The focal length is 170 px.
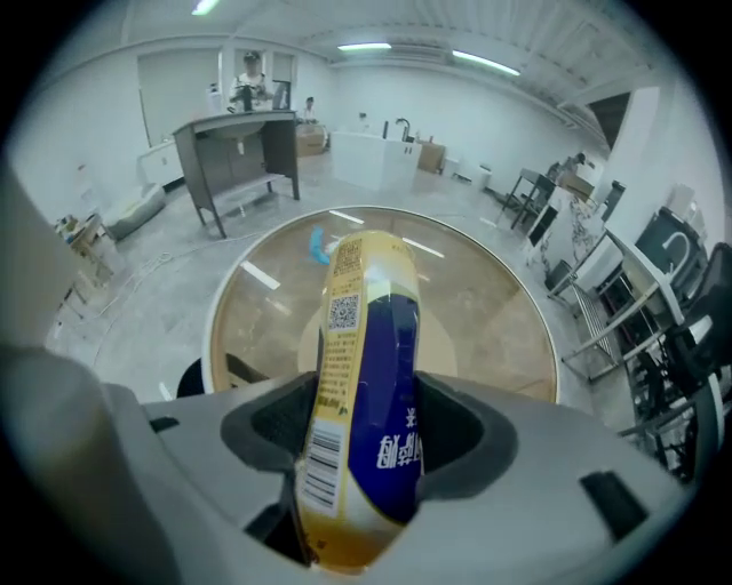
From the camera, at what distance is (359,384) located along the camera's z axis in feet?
0.239

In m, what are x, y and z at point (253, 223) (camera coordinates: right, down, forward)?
(-0.803, -0.484, 1.088)

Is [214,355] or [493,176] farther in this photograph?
[493,176]

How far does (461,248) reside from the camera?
0.408 m

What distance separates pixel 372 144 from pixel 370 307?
6.522 feet

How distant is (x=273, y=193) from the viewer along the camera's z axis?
1464 mm

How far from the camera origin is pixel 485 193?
119.99 inches

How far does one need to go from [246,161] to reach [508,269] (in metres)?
1.865

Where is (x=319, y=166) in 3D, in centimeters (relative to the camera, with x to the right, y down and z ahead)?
(-69.1, -195.6, 234.2)

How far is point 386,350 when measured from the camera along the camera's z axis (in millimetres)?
78

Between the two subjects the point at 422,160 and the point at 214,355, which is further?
the point at 422,160

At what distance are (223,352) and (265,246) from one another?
201 millimetres

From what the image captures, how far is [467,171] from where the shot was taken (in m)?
3.314

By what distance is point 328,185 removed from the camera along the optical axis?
171.6cm

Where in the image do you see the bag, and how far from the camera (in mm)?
(367,376), 74 mm

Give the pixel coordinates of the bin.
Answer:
[191,376]

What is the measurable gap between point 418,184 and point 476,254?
8.080 ft

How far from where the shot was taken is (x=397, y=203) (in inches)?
62.21
